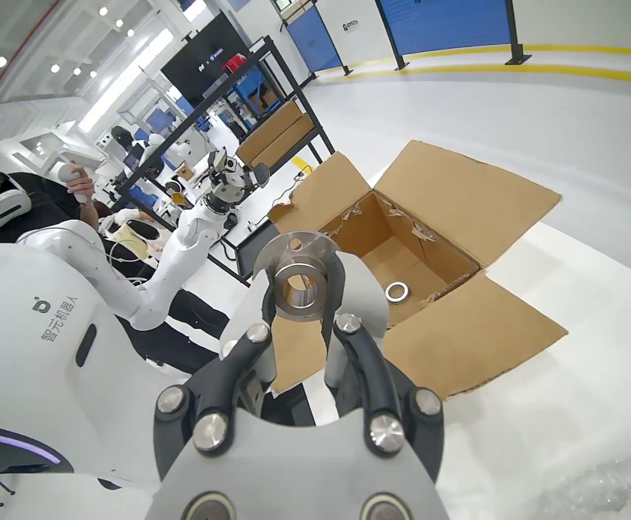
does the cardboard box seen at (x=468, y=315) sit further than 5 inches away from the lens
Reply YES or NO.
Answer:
YES
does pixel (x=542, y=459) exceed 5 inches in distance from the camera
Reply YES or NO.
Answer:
YES
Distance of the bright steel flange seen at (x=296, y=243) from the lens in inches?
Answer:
5.1
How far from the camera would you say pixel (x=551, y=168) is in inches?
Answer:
44.6
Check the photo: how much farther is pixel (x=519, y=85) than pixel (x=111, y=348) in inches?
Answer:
48.0
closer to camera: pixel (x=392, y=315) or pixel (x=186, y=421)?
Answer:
pixel (x=186, y=421)
